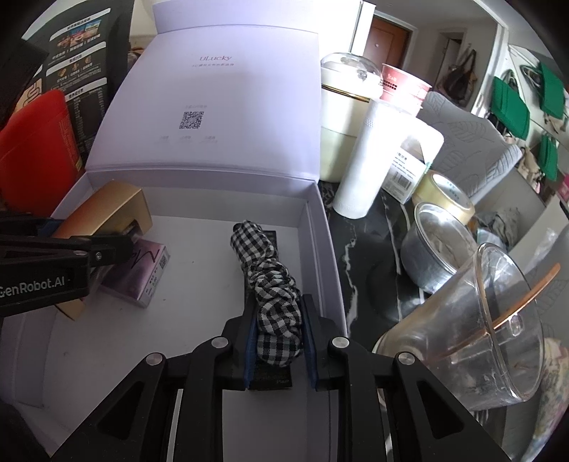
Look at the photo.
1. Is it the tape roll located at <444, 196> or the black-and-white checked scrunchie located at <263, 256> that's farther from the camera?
tape roll
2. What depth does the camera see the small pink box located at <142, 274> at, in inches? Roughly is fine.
5
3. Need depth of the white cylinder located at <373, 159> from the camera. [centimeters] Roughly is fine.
18
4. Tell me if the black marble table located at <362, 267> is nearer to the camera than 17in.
Yep
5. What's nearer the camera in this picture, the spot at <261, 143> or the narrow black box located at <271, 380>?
narrow black box located at <271, 380>
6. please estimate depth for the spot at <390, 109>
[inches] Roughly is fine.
6
